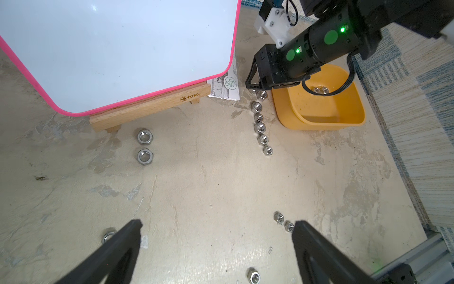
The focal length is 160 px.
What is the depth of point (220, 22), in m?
0.24
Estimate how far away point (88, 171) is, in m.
0.24
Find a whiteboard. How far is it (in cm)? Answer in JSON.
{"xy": [101, 54], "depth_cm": 18.5}
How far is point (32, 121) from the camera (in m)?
0.24
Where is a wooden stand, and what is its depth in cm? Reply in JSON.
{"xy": [109, 119], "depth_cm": 21.8}
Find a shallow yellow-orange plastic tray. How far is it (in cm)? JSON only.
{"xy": [306, 111], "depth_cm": 42.7}
